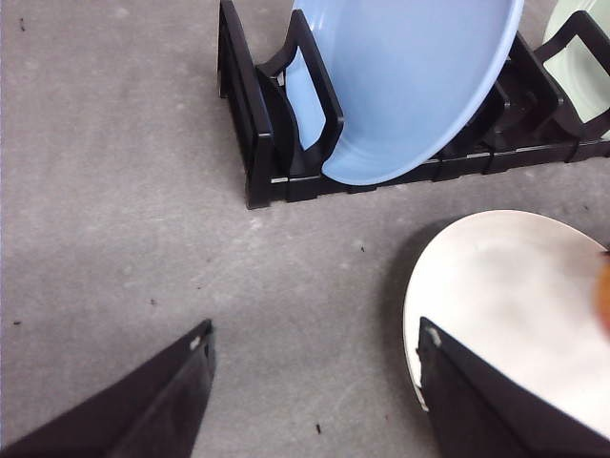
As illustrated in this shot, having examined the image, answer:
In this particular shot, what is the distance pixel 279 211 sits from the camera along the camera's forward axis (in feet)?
1.058

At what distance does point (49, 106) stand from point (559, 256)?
0.404m

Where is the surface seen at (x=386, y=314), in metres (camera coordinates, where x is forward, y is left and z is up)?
(0.301, -0.048, -0.060)

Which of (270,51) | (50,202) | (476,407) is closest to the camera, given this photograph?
(476,407)

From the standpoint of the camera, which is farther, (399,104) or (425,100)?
(399,104)

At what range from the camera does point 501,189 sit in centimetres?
38.0

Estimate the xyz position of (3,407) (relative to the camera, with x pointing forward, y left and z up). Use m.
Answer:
(0.228, 0.166, -0.095)

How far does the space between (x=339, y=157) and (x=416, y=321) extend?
0.128m

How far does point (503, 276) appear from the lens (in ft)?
1.080

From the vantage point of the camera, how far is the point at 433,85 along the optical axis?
0.261m

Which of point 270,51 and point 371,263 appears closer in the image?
point 371,263

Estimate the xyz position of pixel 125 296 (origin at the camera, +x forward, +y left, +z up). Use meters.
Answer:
(0.269, 0.119, -0.042)

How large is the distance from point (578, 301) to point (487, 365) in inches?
11.12

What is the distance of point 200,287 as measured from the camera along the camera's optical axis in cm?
28.2

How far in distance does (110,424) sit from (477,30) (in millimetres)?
239

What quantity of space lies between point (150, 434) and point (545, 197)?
38.8 cm

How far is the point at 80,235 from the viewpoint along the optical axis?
0.924 ft

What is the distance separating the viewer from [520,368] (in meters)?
0.297

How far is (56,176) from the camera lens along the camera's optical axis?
297 millimetres

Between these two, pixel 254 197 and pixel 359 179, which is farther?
pixel 254 197

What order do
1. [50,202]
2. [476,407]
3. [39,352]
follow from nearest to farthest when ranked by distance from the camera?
[476,407] < [39,352] < [50,202]

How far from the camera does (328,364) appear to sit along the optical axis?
0.905 ft

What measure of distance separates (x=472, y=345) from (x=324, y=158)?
16.4 cm
